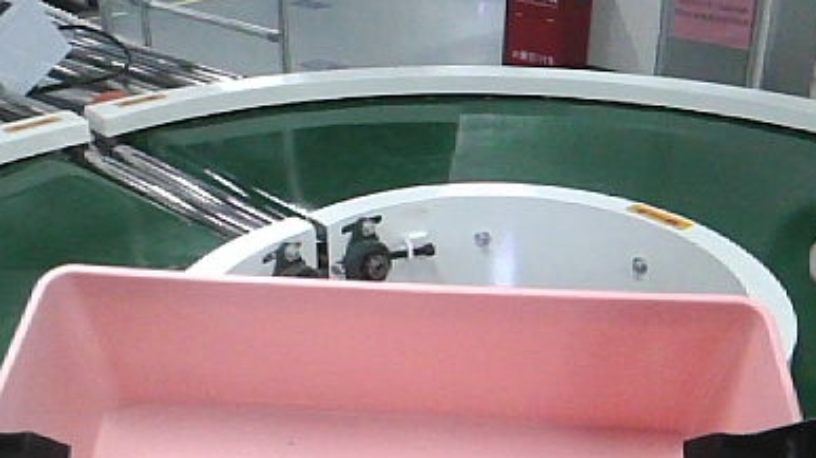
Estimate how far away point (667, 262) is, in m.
1.190
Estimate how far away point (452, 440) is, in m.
0.524
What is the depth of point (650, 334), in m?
0.475
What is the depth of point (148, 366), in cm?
50.0
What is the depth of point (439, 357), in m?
0.492
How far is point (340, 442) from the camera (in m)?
0.521
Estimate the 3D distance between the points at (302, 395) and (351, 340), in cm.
5.1
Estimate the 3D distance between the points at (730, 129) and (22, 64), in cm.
129.0
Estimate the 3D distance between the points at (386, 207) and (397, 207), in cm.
1.3
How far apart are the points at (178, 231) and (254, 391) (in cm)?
80.8
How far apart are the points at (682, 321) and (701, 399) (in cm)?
5.8
